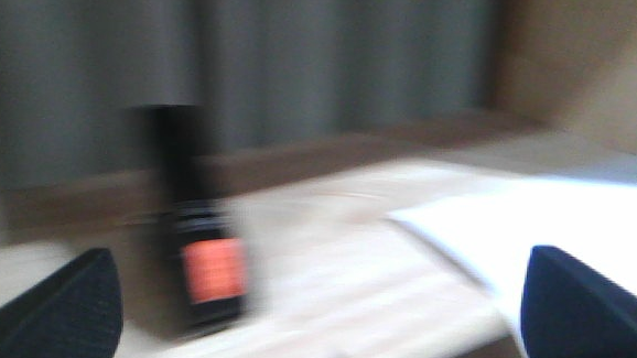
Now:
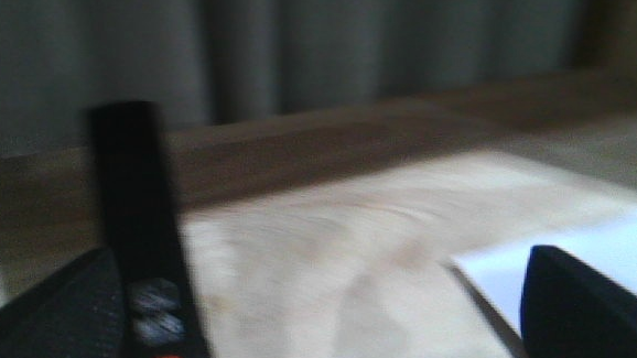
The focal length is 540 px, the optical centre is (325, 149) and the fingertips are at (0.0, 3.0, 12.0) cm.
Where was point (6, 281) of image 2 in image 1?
[72, 249]
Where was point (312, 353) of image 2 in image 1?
[299, 269]
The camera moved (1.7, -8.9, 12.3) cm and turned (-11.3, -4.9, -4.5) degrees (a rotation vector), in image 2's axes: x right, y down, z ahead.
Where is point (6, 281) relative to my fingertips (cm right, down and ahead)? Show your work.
In image 1: (72, 249)
Lens distortion: small
Corrected for the turn = (72, 249) rotated by (11.3, 4.9, 4.5) degrees = (127, 122)
Disparity in y = 122 - 281 = -159 px
Pixels from centre = 122 - 149 = -27 px
Depth = (focal length * move down - pixels from centre * move ahead) / disparity = (540 * (-8.9) - (-27) * 12.3) / (-159) = (-4806 - (-332.1)) / (-159) = -4473.9 / (-159) = 28.1 cm
Right of the camera = (x - centre x) * depth / focal length = (6 - 325) * 28.1 / 540 = -16.6 cm
Down from the camera = (y - centre y) * depth / focal length = (281 - 149) * 28.1 / 540 = 6.9 cm
Offset = (right, down, depth) - fingertips = (-16.6, 6.9, 28.1) - (0.0, 3.0, 12.0) = (-16.6, 3.9, 16.1) cm
Between the fingers? no
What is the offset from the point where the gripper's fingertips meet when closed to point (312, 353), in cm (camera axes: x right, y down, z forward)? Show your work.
In image 1: (299, 269)
Lens distortion: small
Corrected for the turn = (299, 269) rotated by (11.3, 4.9, 4.5) degrees = (340, 160)
Disparity in y = 160 - 353 = -193 px
Pixels from centre = 160 - 149 = 11 px
Depth = (focal length * move down - pixels from centre * move ahead) / disparity = (540 * (-8.9) - 11 * 12.3) / (-193) = (-4806 - 135.3) / (-193) = -4941.3 / (-193) = 25.6 cm
Right of the camera = (x - centre x) * depth / focal length = (312 - 325) * 25.6 / 540 = -0.6 cm
Down from the camera = (y - centre y) * depth / focal length = (353 - 149) * 25.6 / 540 = 9.7 cm
Offset = (right, down, depth) - fingertips = (-0.6, 9.7, 25.6) - (0.0, 3.0, 12.0) = (-0.6, 6.7, 13.6) cm
Between the fingers? no
